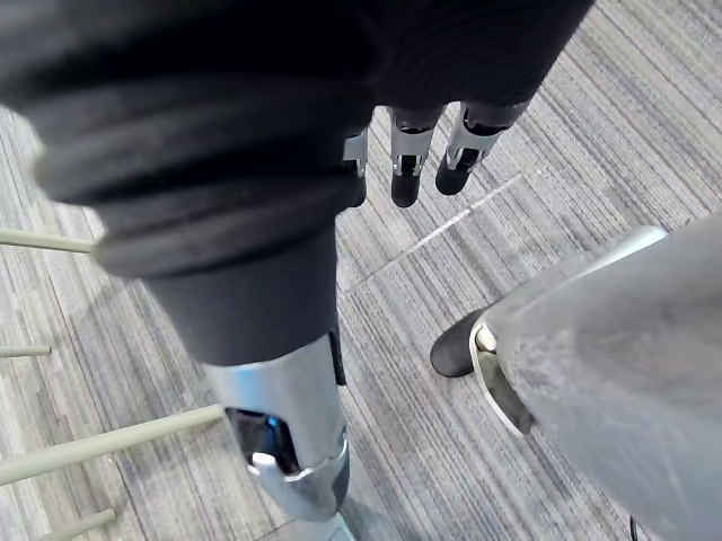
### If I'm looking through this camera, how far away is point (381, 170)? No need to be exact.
Close to 540 mm.

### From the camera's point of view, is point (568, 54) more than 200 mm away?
yep

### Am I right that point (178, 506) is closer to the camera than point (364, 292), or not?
nope

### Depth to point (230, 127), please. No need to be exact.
Around 37 mm.

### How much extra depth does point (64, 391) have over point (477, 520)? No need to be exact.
It's 299 mm deeper.

